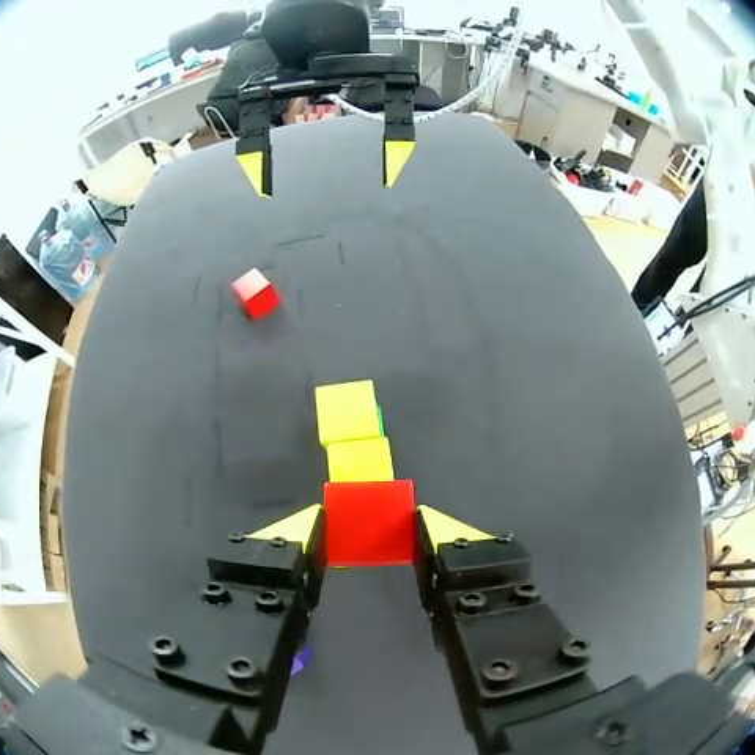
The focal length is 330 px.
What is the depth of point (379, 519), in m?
0.105
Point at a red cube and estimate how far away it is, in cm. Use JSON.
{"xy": [257, 294], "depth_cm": 27.7}
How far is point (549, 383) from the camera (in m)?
0.265
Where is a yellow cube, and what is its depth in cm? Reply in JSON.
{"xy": [356, 460], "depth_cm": 15.8}
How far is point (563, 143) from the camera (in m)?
1.230
